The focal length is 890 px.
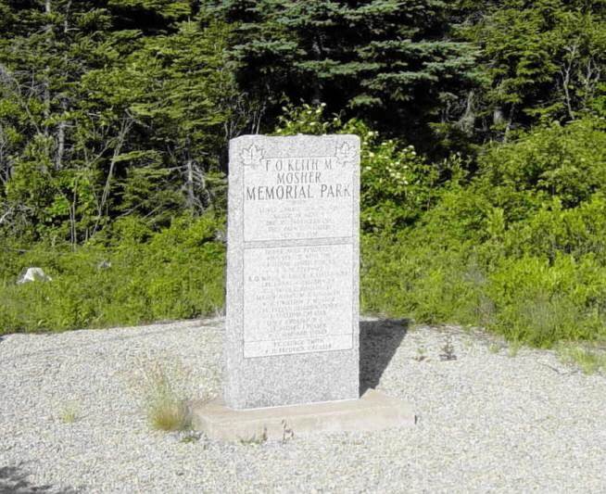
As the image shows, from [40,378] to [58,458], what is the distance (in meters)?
1.68

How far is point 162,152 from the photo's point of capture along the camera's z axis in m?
14.0

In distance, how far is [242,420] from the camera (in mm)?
4984

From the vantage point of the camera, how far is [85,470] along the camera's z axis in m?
4.49

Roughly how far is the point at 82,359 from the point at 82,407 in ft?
4.01

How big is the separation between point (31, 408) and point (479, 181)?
26.3ft

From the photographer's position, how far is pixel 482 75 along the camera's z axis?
40.6 feet

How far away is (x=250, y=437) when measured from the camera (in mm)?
4938

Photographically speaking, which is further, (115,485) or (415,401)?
(415,401)

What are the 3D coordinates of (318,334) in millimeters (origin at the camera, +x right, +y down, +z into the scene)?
(92, 523, 5340)

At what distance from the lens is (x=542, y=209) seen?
10.5 meters

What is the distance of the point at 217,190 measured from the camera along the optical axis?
13883 millimetres

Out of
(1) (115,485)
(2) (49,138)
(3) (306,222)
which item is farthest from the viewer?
(2) (49,138)

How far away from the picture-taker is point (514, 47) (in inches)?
658

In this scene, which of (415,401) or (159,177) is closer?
(415,401)

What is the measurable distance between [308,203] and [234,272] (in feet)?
1.94

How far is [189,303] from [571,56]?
35.1 feet

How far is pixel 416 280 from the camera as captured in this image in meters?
9.07

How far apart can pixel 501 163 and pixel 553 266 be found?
356 cm

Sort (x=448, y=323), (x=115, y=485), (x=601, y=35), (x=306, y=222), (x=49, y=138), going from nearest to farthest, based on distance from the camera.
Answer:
(x=115, y=485) < (x=306, y=222) < (x=448, y=323) < (x=49, y=138) < (x=601, y=35)

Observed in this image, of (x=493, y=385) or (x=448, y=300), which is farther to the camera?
(x=448, y=300)

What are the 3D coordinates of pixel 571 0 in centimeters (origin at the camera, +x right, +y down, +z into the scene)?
(520, -478, 1727)

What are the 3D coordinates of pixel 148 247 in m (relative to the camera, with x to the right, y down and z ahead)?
(-1.96, 0.00, 11.33)
